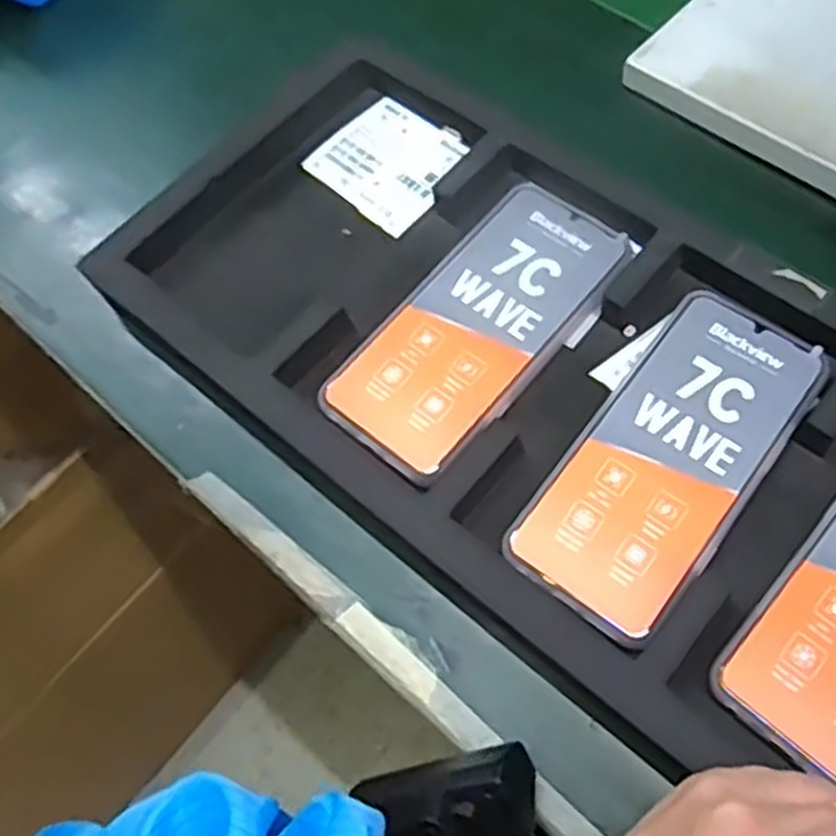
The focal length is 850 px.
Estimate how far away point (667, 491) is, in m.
0.381
